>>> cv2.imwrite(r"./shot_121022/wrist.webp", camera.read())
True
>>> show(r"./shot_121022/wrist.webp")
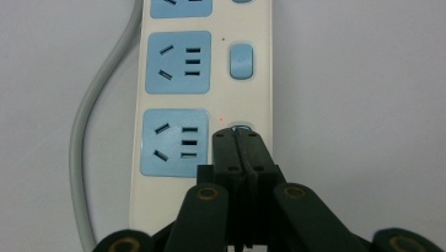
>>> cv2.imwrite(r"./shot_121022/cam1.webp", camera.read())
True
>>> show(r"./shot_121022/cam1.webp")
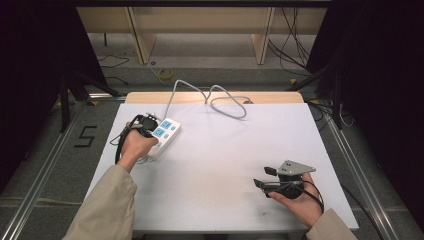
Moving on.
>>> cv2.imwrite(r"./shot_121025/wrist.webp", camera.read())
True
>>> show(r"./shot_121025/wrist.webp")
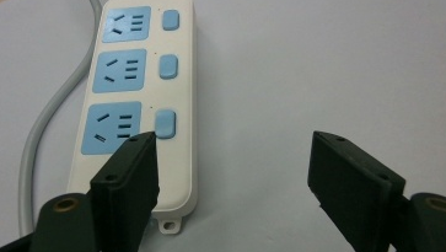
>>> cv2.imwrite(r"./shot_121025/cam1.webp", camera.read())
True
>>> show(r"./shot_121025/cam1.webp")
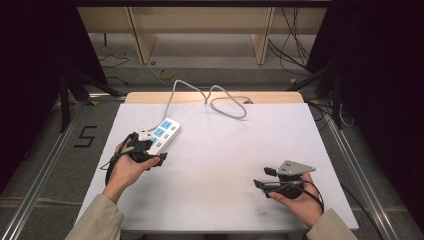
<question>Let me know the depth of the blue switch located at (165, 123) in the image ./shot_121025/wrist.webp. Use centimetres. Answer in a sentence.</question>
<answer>I'd estimate 15.7 cm.</answer>
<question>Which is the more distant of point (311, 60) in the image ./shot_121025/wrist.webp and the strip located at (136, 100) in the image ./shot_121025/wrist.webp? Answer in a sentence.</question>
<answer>That would be point (311, 60) in the image ./shot_121025/wrist.webp.</answer>
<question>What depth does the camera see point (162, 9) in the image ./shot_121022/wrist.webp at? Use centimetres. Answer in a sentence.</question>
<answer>It's 14.5 cm away.</answer>
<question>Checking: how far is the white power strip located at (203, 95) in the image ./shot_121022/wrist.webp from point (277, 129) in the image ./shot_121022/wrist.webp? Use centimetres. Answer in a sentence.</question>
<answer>I'd say 5.1 cm.</answer>
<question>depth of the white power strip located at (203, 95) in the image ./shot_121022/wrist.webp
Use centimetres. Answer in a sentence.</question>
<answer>The depth is 13.6 cm.</answer>
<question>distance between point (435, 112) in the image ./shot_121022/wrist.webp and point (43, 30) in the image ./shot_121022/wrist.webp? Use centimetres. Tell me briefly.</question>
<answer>About 25.5 cm, straight-line.</answer>
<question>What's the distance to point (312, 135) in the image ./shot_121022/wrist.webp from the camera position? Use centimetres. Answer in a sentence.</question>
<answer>I'd say 15.7 cm.</answer>
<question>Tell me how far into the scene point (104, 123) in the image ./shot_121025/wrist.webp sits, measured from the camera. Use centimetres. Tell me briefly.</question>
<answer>Close to 15.9 cm.</answer>
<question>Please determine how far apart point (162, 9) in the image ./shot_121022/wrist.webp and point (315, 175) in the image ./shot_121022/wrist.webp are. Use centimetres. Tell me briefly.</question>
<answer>Somewhere around 12.5 cm.</answer>
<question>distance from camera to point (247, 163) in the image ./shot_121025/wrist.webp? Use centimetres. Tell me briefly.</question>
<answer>Looks like 17.5 cm.</answer>
